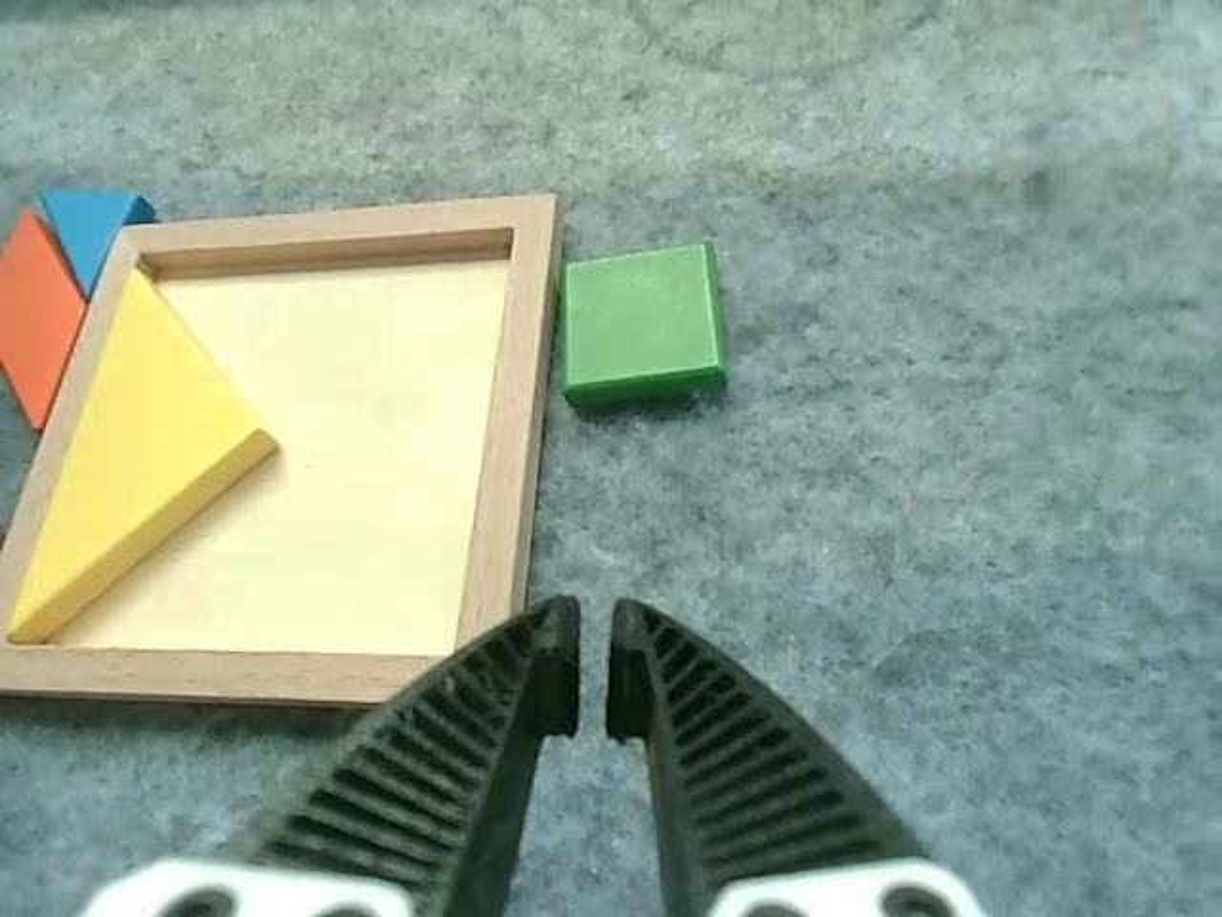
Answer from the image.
1. Find the distance between the light-blue triangle @ <86, 218> and the camera.
23.1 centimeters
2. The yellow triangle @ <167, 434> — depth?
19.5 centimeters
3. Estimate the camera's range to the square wooden tray.
18.2 centimeters
4. How wide is the green square, so I know how far to open the claw?
3.4 centimeters
